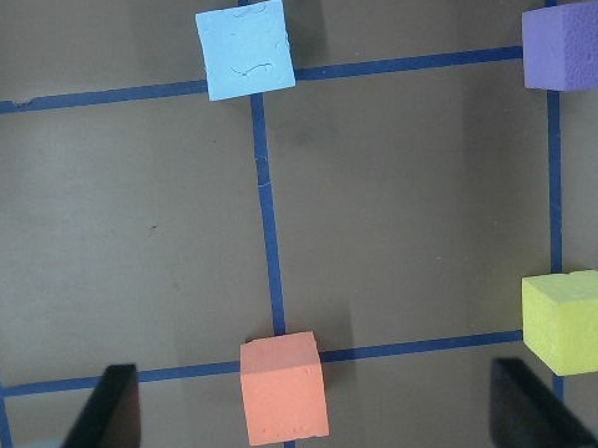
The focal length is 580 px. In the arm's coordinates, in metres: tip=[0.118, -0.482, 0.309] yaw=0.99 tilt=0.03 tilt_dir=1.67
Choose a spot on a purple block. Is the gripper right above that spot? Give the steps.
Purple block: pixel (586, 46)
Where the gripper would land: (275, 200)
Error right in the image ~ 0.213 m
Error up in the image ~ 0.111 m
Image right, in the arm's axes = (cos(yaw), sin(yaw)) = (cos(0.99), sin(0.99)) = (0.549, 0.836)
Image up, in the arm's axes = (-sin(yaw), cos(yaw)) = (-0.836, 0.549)
Move = error right * image right + error up * image up = 0.213 * (0.549, 0.836) + 0.111 * (-0.836, 0.549) = (0.024, 0.239) m
Goal = tip + move = (0.118, -0.482) + (0.024, 0.239) = (0.142, -0.243) m
Distance to move = sqrt(0.024**2 + 0.239**2) = 0.240 m
Lined up (within 0.02 m)? 0.240 >= 0.02, so no
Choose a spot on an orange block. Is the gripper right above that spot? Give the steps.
Orange block: pixel (282, 387)
Where the gripper would land: (275, 200)
Error right in the image ~ 0.000 m
Error up in the image ~ -0.133 m
Image right, in the arm's axes = (cos(yaw), sin(yaw)) = (cos(0.99), sin(0.99)) = (0.549, 0.836)
Image up, in the arm's axes = (-sin(yaw), cos(yaw)) = (-0.836, 0.549)
Move = error right * image right + error up * image up = 0.000 * (0.549, 0.836) + (-0.133) * (-0.836, 0.549) = (0.111, -0.073) m
Goal = tip + move = (0.118, -0.482) + (0.111, -0.073) = (0.229, -0.555) m
Distance to move = sqrt(0.111**2 + (-0.073)**2) = 0.133 m
Lined up (within 0.02 m)? 0.133 >= 0.02, so no
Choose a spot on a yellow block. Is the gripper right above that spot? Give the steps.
Yellow block: pixel (578, 322)
Where the gripper would land: (275, 200)
Error right in the image ~ 0.222 m
Error up in the image ~ -0.091 m
Image right, in the arm's axes = (cos(yaw), sin(yaw)) = (cos(0.99), sin(0.99)) = (0.549, 0.836)
Image up, in the arm's axes = (-sin(yaw), cos(yaw)) = (-0.836, 0.549)
Move = error right * image right + error up * image up = 0.222 * (0.549, 0.836) + (-0.091) * (-0.836, 0.549) = (0.198, 0.136) m
Goal = tip + move = (0.118, -0.482) + (0.198, 0.136) = (0.316, -0.346) m
Distance to move = sqrt(0.198**2 + 0.136**2) = 0.240 m
Lined up (within 0.02 m)? 0.240 >= 0.02, so no
